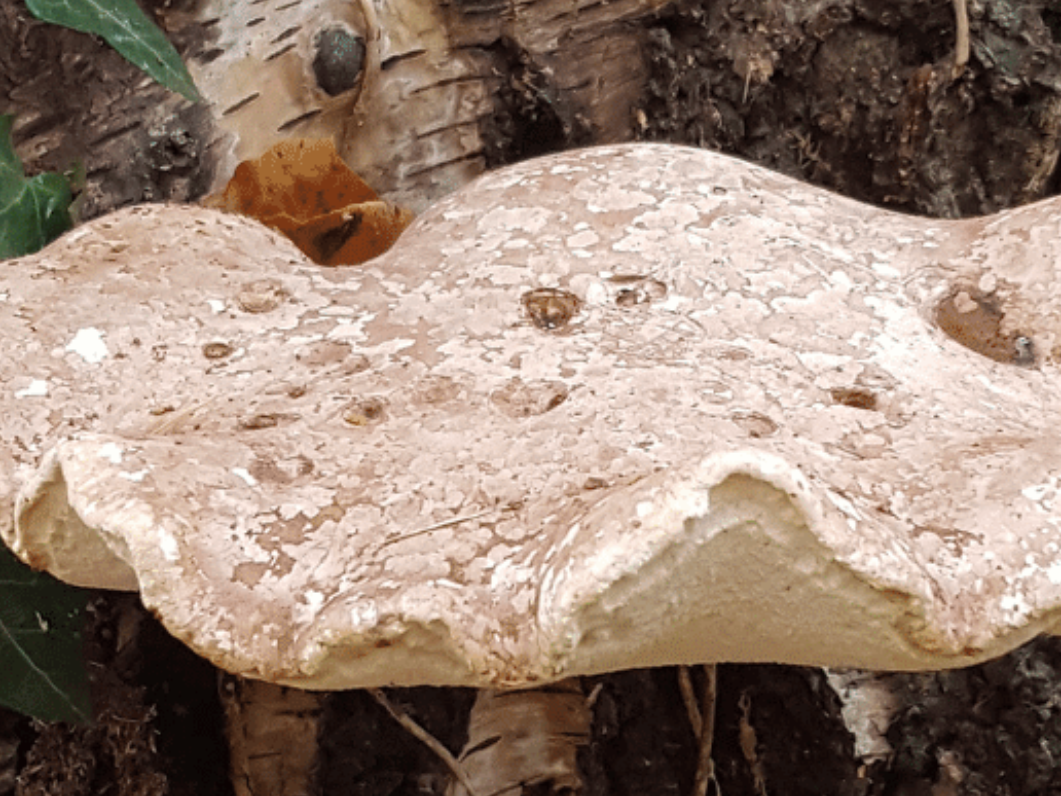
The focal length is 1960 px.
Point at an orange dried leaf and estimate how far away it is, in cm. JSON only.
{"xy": [315, 202], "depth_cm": 35.1}
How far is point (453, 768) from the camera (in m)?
0.364
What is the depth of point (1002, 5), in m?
0.400
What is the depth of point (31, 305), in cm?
28.6
